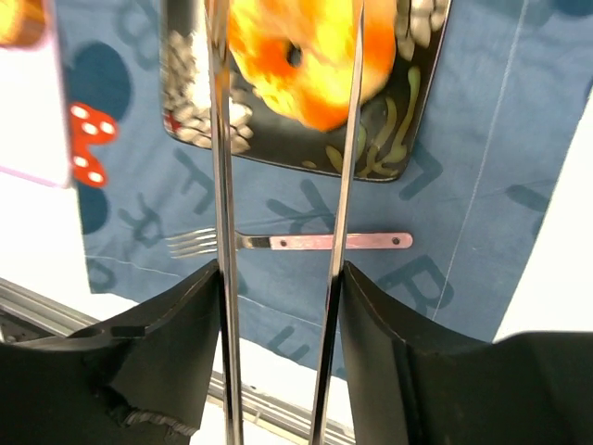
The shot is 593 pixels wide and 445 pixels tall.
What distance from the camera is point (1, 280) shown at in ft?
1.65

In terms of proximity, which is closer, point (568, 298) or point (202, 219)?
point (568, 298)

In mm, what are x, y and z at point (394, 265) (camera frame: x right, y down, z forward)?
(76, 29, 283)

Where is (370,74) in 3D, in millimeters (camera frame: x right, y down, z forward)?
(46, -96, 227)

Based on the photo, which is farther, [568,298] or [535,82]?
[568,298]

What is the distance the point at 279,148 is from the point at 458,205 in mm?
134

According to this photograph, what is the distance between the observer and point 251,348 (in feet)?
1.21

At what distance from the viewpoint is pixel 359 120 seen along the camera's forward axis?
24.6cm

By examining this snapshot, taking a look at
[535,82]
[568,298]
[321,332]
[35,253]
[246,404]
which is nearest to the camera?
[535,82]

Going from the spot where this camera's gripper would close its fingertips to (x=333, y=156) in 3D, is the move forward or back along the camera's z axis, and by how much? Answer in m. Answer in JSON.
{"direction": "forward", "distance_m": 0.108}

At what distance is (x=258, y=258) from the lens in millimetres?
324

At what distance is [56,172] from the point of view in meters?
0.38

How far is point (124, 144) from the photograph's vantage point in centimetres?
33.8

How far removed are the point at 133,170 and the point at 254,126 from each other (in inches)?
5.63

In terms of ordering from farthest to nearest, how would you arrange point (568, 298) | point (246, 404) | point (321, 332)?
point (246, 404) > point (321, 332) > point (568, 298)

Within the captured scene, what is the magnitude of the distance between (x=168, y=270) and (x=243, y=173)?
0.467 ft

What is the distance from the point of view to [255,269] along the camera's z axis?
329 millimetres

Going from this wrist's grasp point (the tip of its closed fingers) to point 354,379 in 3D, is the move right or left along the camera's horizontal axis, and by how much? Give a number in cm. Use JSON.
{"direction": "right", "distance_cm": 2.4}

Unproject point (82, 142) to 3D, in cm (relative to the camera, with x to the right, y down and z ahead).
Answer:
(-20.9, -8.4, 35.1)

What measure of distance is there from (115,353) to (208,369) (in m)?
0.07

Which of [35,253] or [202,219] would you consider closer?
[202,219]

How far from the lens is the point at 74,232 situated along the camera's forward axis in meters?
0.41

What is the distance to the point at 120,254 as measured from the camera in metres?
0.39

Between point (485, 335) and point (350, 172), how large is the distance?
0.16m

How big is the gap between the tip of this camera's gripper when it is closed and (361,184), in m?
0.14

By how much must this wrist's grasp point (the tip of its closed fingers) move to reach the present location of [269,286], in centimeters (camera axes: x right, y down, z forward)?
(-1.9, 3.6, 18.0)

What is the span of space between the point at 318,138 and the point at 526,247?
162mm
